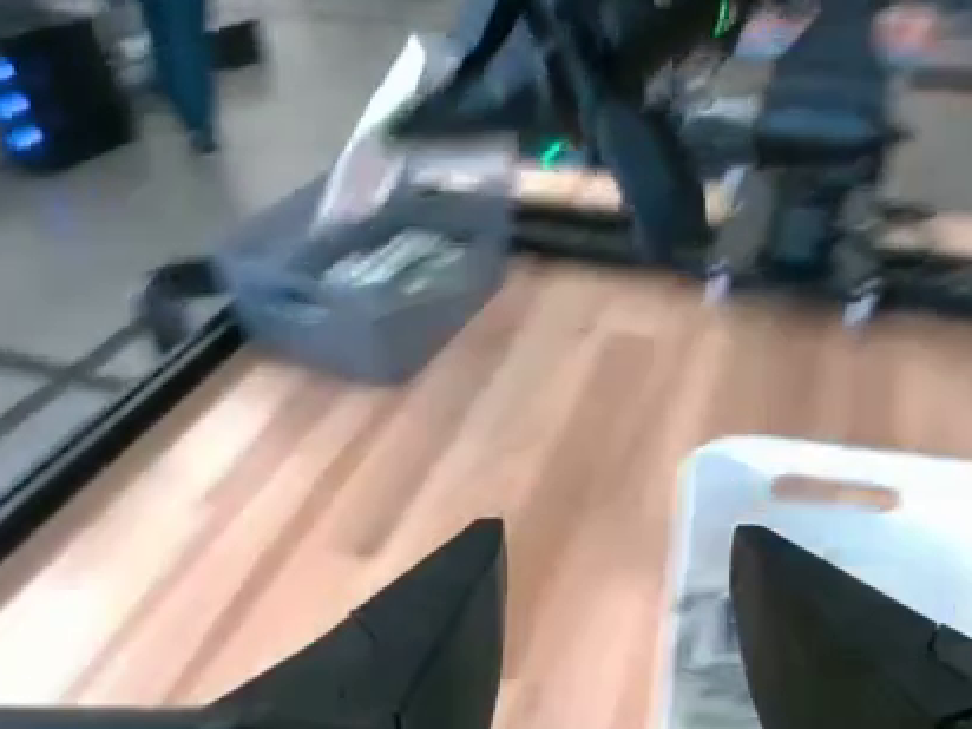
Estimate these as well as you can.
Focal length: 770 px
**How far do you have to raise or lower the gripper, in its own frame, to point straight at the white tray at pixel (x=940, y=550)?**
11.0 cm down

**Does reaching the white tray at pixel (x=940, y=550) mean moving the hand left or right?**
right

